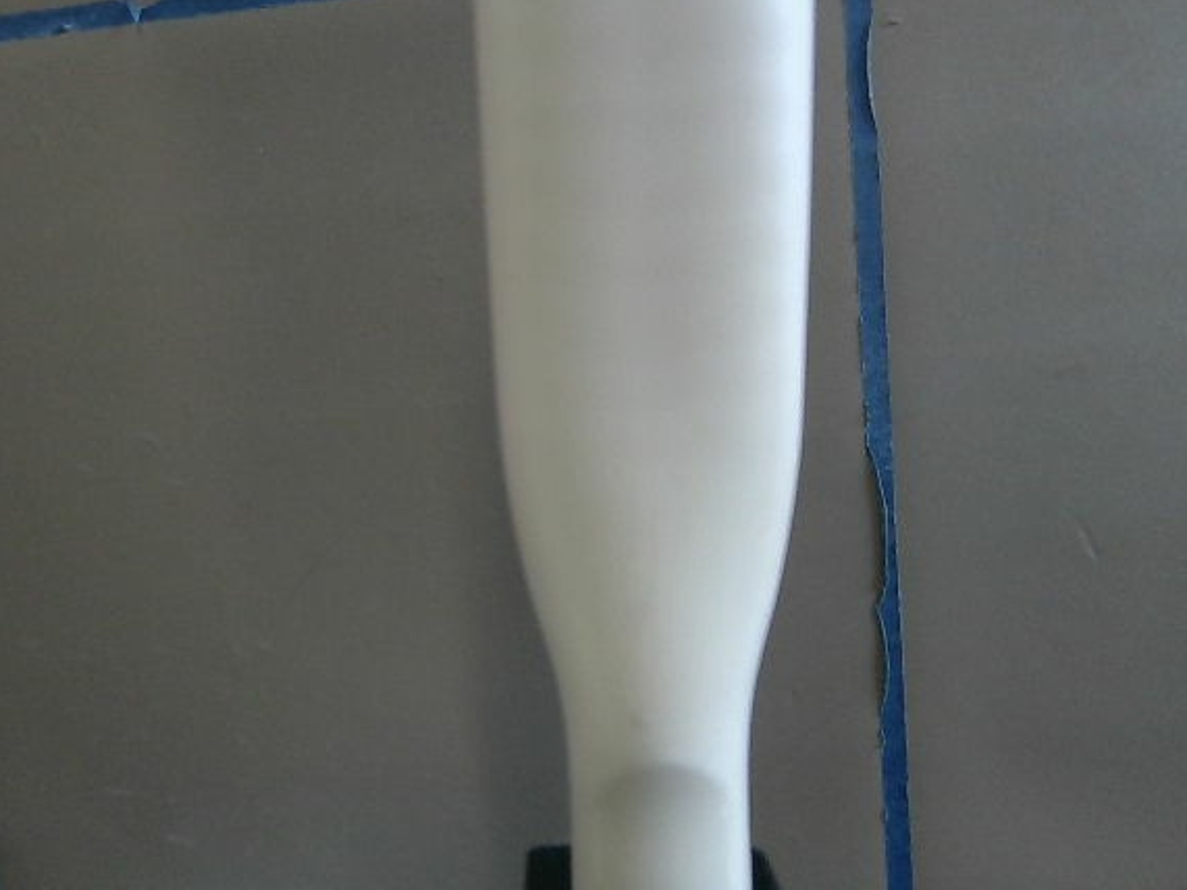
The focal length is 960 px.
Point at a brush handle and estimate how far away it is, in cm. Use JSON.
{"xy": [645, 21], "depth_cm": 10.3}
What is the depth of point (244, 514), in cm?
39.6
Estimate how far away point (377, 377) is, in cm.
38.4
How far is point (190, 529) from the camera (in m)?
0.399
